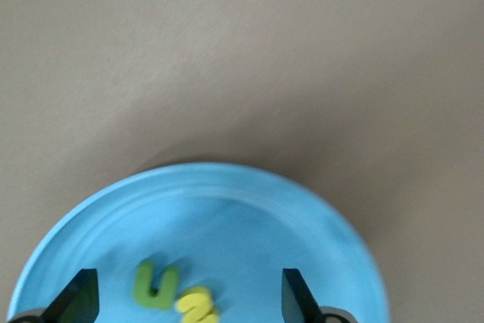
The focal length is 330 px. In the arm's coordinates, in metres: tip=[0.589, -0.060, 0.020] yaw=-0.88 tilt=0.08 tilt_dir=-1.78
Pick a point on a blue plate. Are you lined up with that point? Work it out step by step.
Blue plate: pixel (232, 224)
Going straight down, the gripper lands at: (191, 256)
Offset right in the image ≈ 0.024 m
Offset up in the image ≈ 0.018 m
Image right, in the arm's axes = (cos(yaw), sin(yaw)) = (cos(-0.88), sin(-0.88)) = (0.637, -0.771)
Image up, in the arm's axes = (-sin(yaw), cos(yaw)) = (0.771, 0.637)
Move = offset right × image right + offset up × image up = 0.024 × (0.637, -0.771) + 0.018 × (0.771, 0.637) = (0.029, -0.007) m
Goal = tip + move = (0.589, -0.060) + (0.029, -0.007) = (0.618, -0.067) m
Length of the move = √(0.029² + (-0.007)²) = 0.030 m
Lined up (within 0.02 m)? 0.030 ≥ 0.02, so no
